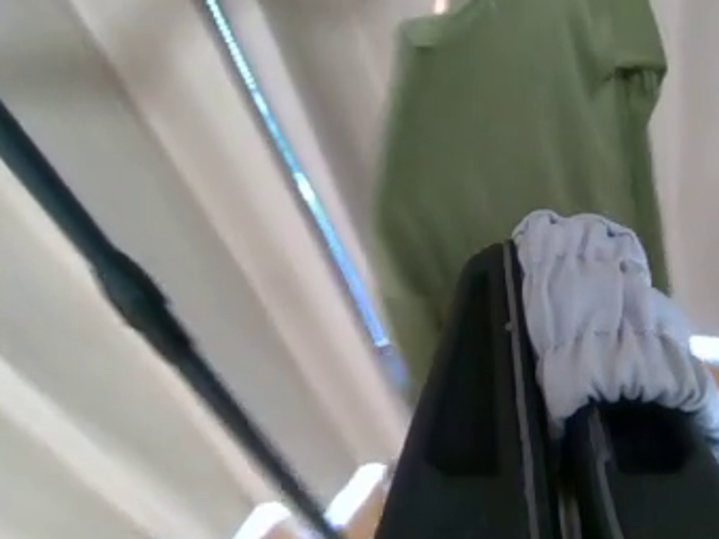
1. What is the distance between the camera and the point at <187, 157>?
Roughly 73.9 centimetres
2. What is the distance between the camera and the point at <157, 64>?
Roughly 65.8 centimetres
3. Which has the larger distance to the camera, the point at <191, 216> or the point at <22, 39>?
The point at <191, 216>
4. Find the distance between the point at <191, 216> and the point at <187, 157>.
Roughly 7.6 centimetres
5. I want to know how far the point at <235, 26> is from the camera.
Roughly 63.0 centimetres
6. The point at <119, 478>: less than 70 centimetres from camera? True or false?
False
7. how far is the point at <22, 39> from the point at <157, 64> in real life
Roughly 10.2 centimetres
